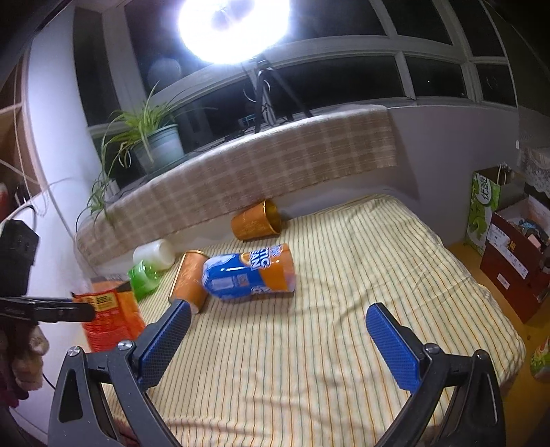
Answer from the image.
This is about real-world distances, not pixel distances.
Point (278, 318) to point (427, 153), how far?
48.1 cm.

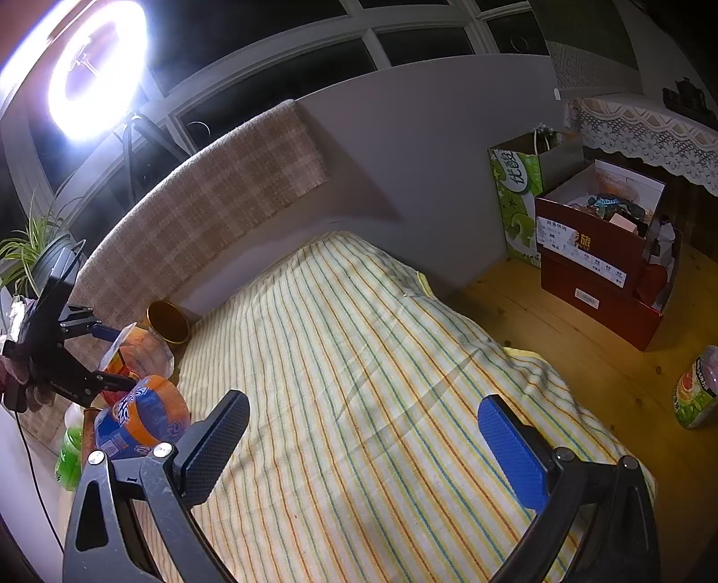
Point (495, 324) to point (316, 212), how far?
35.8 cm.

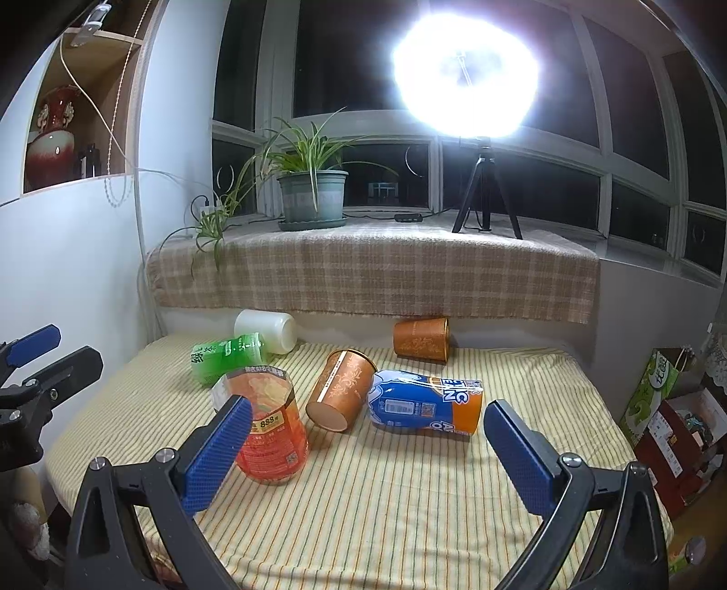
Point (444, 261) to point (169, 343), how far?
57.2 cm.

